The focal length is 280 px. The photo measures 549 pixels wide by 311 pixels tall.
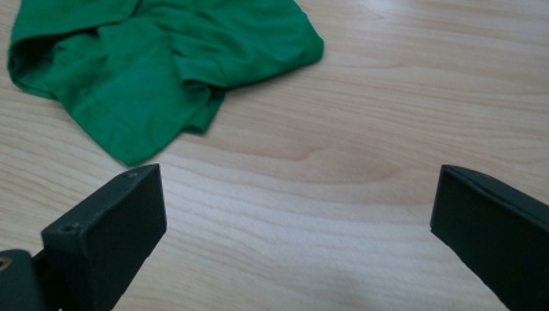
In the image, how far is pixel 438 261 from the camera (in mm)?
145

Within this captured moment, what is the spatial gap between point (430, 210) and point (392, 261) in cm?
3.9

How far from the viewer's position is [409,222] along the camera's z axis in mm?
156

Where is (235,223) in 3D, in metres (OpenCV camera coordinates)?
(-0.022, 0.038, 0.156)

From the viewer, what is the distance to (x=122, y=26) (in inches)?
9.76

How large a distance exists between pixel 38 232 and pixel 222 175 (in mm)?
104

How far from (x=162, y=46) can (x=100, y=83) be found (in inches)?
2.22

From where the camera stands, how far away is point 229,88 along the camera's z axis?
211mm

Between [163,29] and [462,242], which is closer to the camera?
[462,242]

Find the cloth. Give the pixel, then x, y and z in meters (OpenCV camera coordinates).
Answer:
[149,65], at (-0.097, -0.070, 0.219)

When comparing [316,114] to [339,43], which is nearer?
[316,114]

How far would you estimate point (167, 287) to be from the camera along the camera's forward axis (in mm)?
139

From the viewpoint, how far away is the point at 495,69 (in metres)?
0.220

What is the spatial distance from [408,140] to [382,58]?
81 millimetres

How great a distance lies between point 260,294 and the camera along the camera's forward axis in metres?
0.137

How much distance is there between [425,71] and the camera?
21.9cm

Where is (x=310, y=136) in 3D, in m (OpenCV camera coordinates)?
(0.024, -0.012, 0.187)

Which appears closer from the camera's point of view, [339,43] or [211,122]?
[211,122]
